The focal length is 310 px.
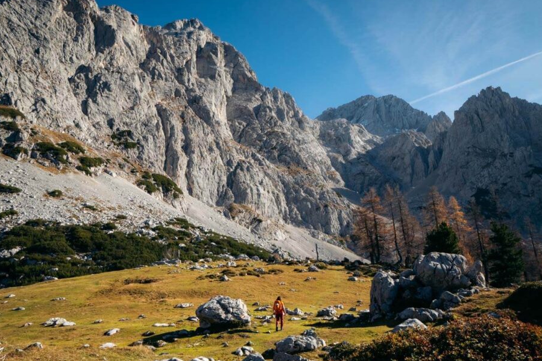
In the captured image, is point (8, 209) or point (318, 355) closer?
point (318, 355)

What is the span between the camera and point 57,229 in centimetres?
7607

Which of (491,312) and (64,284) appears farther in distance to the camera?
(64,284)

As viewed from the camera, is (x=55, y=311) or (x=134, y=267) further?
(x=134, y=267)

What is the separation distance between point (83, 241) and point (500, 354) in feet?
274

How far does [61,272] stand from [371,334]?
63886mm

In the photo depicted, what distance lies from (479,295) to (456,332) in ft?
66.3

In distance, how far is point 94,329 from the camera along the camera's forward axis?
85.9 feet

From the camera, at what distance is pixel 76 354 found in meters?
15.0

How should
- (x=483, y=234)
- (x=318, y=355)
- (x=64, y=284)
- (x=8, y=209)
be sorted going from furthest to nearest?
(x=8, y=209) → (x=483, y=234) → (x=64, y=284) → (x=318, y=355)

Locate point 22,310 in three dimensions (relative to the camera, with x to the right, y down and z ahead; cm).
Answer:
(-2794, 1467, 3443)

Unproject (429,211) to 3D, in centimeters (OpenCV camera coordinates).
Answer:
(3433, 678, 6771)

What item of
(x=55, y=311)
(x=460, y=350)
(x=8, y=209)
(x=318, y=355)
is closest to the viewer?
(x=460, y=350)

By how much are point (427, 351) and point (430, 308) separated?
725 inches

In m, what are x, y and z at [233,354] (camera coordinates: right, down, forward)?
(-2.16, 10.11, 17.79)

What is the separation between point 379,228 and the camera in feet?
246

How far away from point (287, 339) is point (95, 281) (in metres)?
44.5

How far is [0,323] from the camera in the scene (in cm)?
2948

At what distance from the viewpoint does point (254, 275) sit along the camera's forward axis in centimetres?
5412

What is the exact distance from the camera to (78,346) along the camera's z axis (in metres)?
19.3

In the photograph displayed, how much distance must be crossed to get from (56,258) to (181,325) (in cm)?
5508

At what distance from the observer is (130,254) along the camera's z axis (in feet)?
249

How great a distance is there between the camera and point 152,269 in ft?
197
